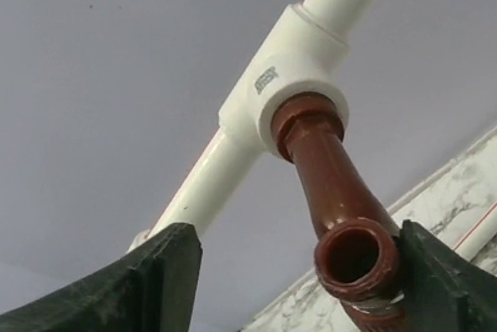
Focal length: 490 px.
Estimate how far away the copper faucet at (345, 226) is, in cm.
14.3
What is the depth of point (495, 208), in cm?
56.3
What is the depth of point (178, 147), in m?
0.68
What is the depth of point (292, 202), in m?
0.77
